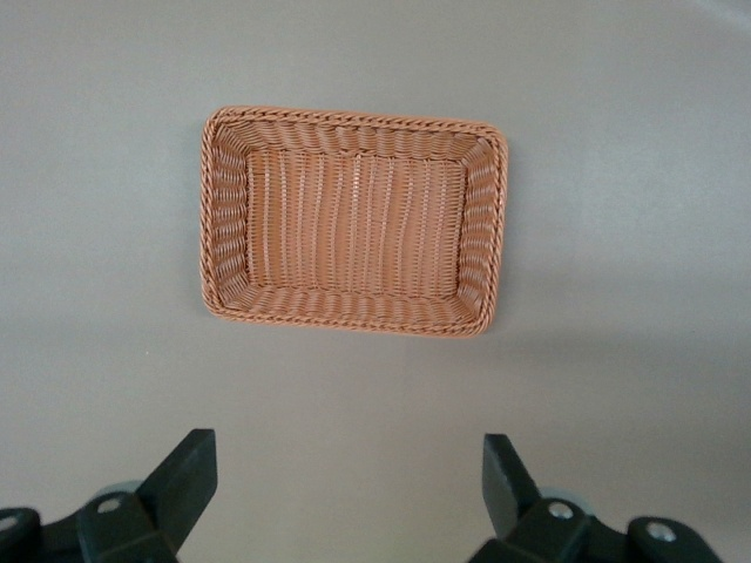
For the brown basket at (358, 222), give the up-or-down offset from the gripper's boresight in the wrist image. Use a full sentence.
The up/down move of the end effector in its own frame that lines it up with the brown basket is 4.2 in up.
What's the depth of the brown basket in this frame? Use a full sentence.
The distance between the lens and the brown basket is 22.7 in.
